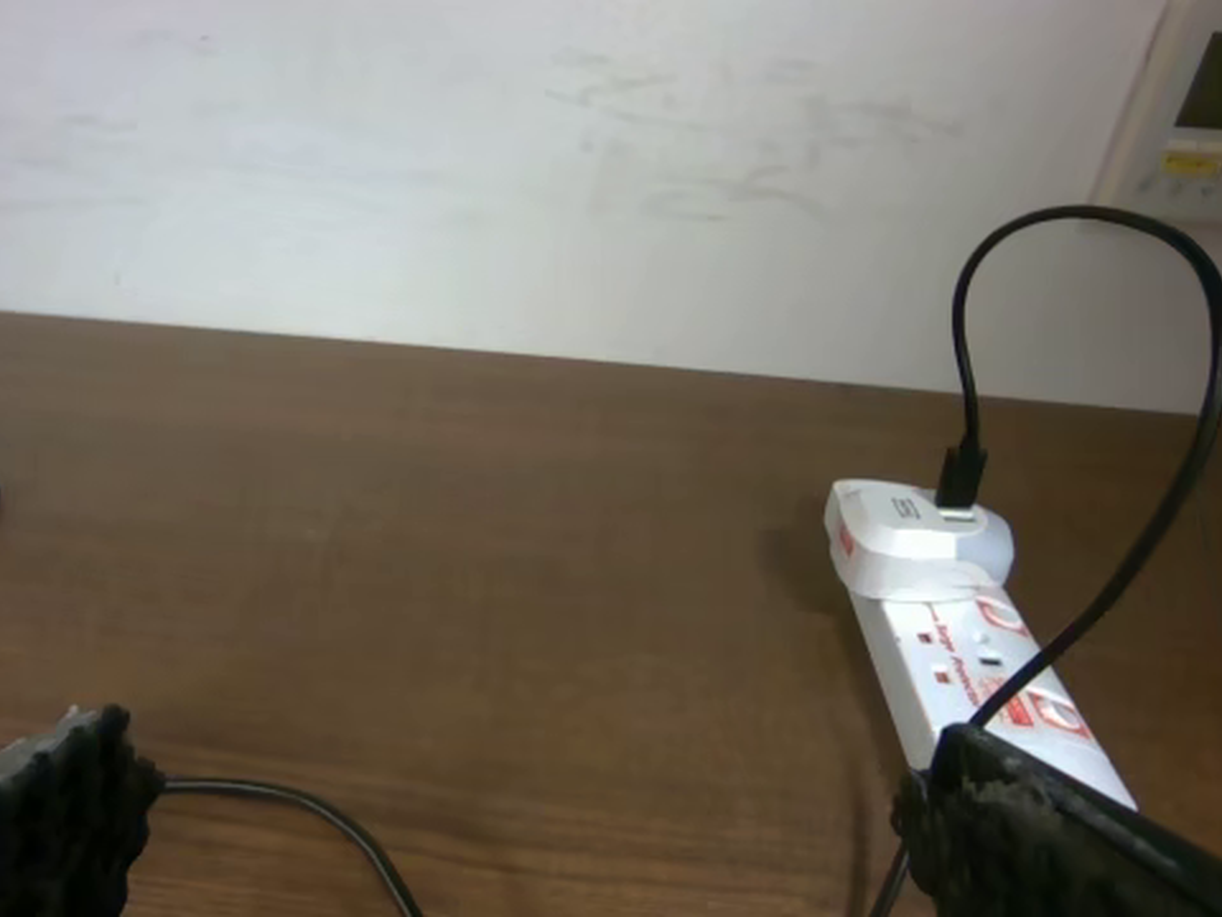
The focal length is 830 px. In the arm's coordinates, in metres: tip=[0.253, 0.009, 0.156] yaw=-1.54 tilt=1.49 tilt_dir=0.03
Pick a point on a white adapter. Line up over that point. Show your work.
White adapter: pixel (920, 559)
Where the gripper would land: below the image
Offset right in the image ≈ 0.163 m
Offset up in the image ≈ 0.214 m
Image right, in the arm's axes = (cos(yaw), sin(yaw)) = (cos(-1.54), sin(-1.54)) = (0.031, -1.000)
Image up, in the arm's axes = (-sin(yaw), cos(yaw)) = (1.000, 0.031)
Move = offset right × image right + offset up × image up = 0.163 × (0.031, -1.000) + 0.214 × (1.000, 0.031) = (0.219, -0.156) m
Goal = tip + move = (0.253, 0.009) + (0.219, -0.156) = (0.472, -0.147) m
Length of the move = √(0.219² + (-0.156)²) = 0.269 m
Lined up before the move (within 0.02 m)? 0.269 ≥ 0.02, so no
